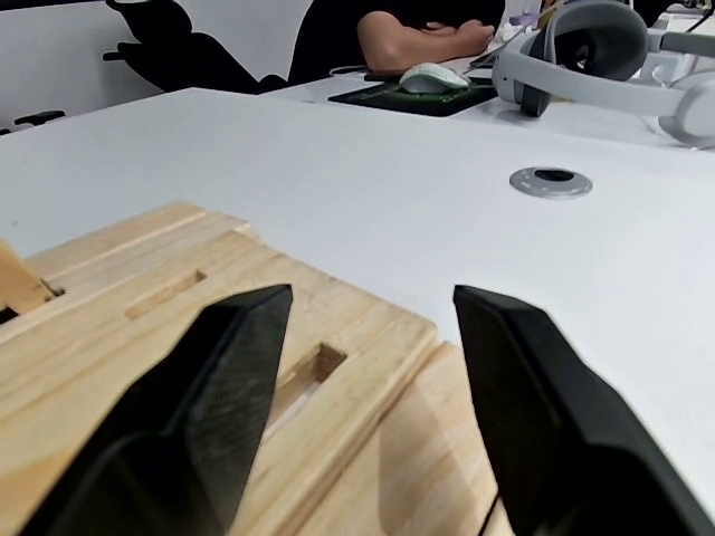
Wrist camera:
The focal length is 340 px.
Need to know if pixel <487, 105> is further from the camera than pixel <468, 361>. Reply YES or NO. YES.
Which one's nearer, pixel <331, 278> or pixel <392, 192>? Pixel <331, 278>.
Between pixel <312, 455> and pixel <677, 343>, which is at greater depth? Pixel <677, 343>.
